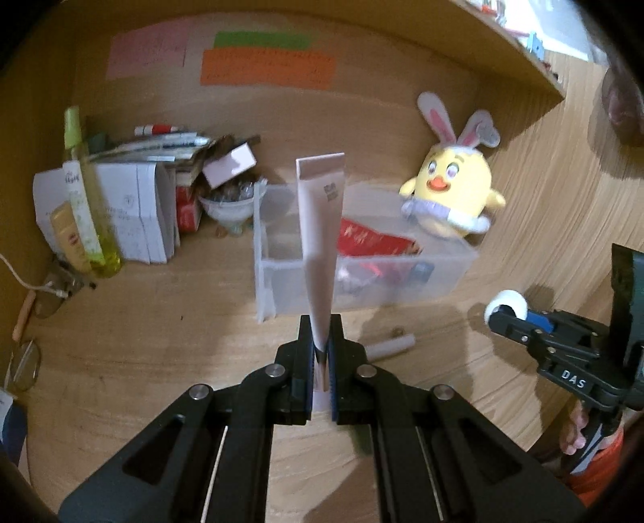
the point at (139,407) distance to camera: 13.9 centimeters
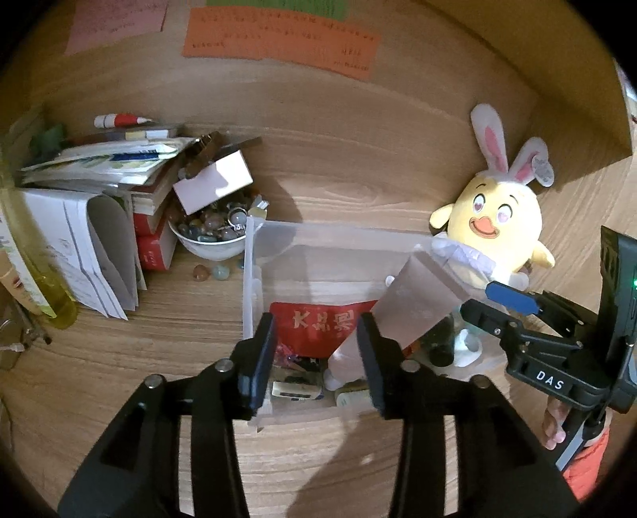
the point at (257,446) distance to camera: 14.1 centimeters
